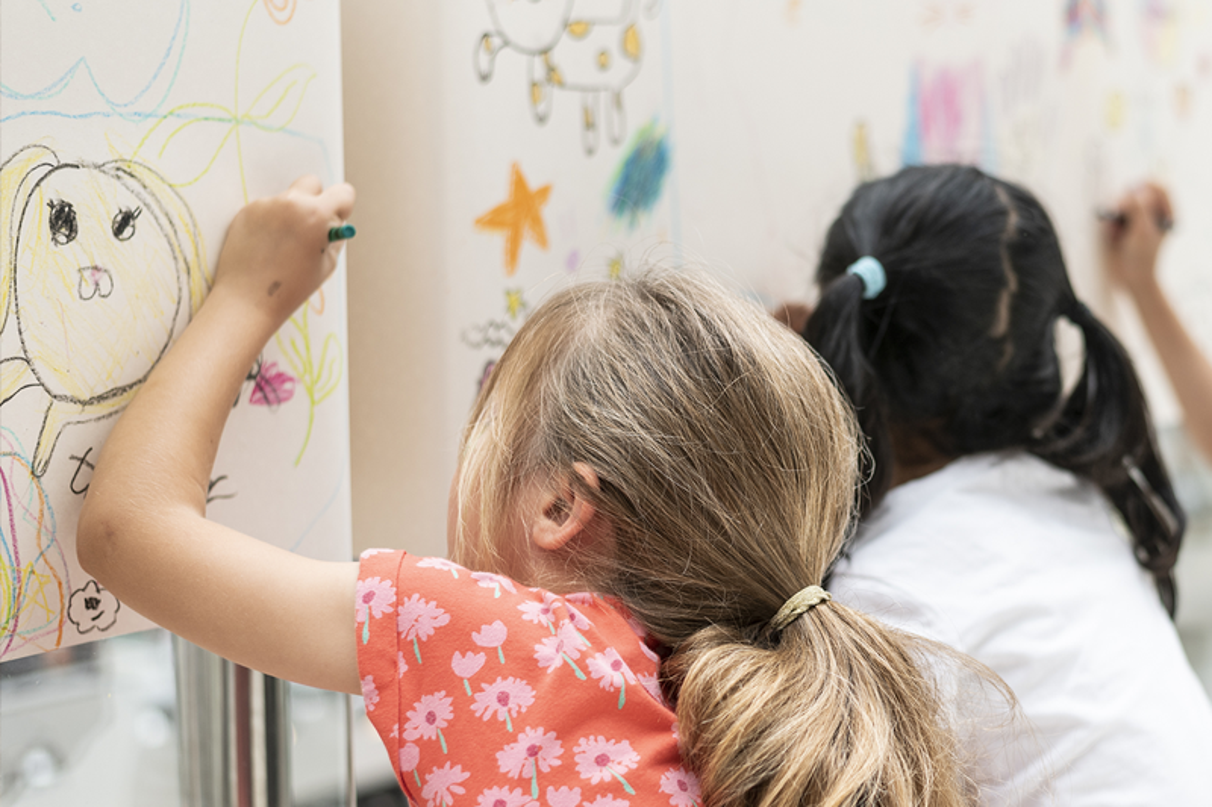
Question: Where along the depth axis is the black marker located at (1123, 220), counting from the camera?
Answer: The black marker located at (1123, 220) sits about 1.184 meters away.

